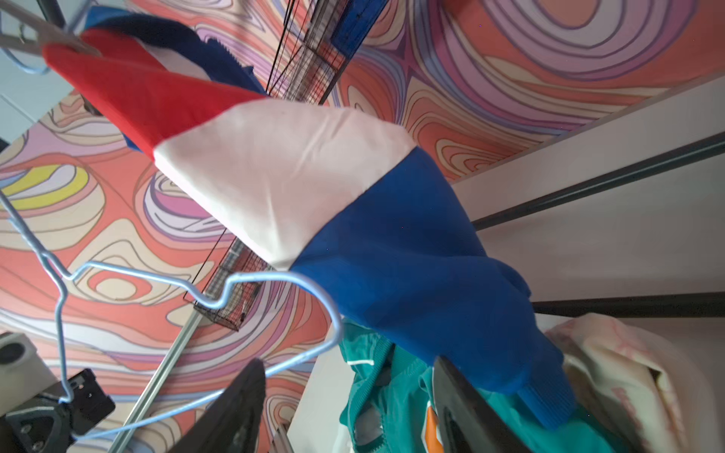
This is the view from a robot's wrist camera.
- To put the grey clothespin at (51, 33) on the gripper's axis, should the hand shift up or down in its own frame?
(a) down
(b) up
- b
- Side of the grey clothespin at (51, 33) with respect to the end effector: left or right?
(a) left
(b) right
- a
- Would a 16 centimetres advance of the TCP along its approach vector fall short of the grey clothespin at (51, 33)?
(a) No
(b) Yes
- a
